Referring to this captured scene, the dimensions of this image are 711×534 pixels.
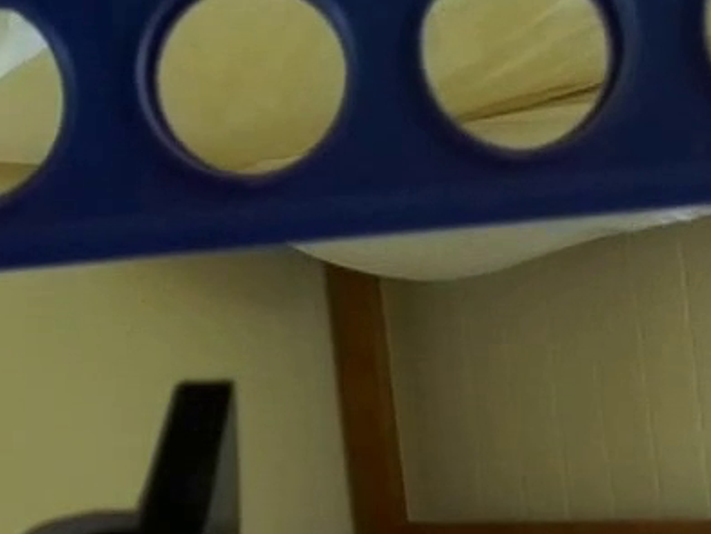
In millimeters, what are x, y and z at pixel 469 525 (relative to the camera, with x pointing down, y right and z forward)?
(413, 182, 2123)

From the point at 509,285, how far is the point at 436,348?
17.9 cm

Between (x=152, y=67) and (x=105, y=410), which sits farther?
(x=105, y=410)

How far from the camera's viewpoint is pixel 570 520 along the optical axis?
6.608ft

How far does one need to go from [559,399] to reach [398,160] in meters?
1.887

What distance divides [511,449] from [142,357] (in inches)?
23.53

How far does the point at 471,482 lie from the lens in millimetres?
2141

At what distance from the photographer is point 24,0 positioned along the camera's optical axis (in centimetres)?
17.5

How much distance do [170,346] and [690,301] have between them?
0.758 m

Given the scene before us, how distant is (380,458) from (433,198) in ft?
6.859

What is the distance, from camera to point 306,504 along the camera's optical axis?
2.156 meters

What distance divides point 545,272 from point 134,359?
639 millimetres

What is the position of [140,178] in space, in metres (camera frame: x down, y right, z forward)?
(-0.012, -0.029, 0.177)

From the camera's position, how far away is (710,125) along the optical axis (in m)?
0.176

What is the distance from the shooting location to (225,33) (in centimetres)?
110.6

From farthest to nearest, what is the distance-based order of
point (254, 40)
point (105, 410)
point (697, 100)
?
point (105, 410)
point (254, 40)
point (697, 100)

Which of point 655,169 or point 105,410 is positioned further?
point 105,410

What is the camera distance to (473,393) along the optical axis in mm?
2138

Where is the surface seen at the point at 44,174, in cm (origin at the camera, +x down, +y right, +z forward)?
(-1.2, -4.2, 17.8)

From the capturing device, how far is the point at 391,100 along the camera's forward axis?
0.579 feet

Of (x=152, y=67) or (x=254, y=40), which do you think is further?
(x=254, y=40)

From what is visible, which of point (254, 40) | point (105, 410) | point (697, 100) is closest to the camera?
point (697, 100)

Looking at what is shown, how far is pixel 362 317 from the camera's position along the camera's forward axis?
2261 millimetres
